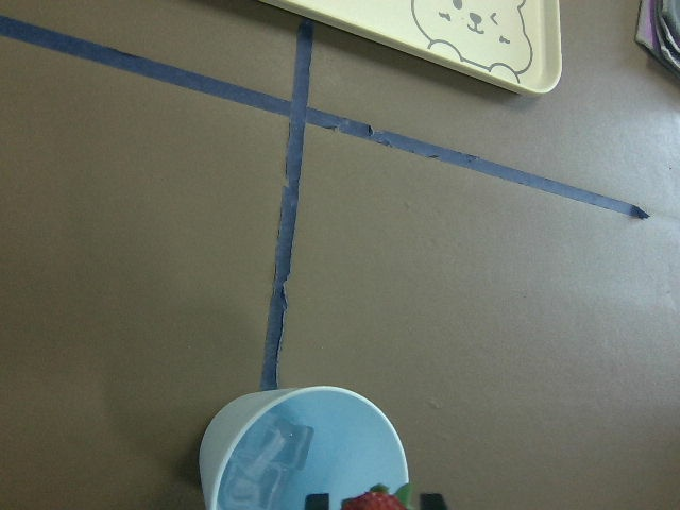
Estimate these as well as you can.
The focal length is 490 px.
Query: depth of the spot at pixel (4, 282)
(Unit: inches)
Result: approx. 8.5 inches
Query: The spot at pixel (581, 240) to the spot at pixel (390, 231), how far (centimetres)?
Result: approx. 17.2 centimetres
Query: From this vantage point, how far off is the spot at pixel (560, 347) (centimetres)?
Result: approx. 35.5 centimetres
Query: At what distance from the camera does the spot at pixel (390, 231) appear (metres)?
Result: approx. 0.306 metres
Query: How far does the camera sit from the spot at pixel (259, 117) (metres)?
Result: approx. 0.278 metres
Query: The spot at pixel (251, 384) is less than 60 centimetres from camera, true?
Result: yes
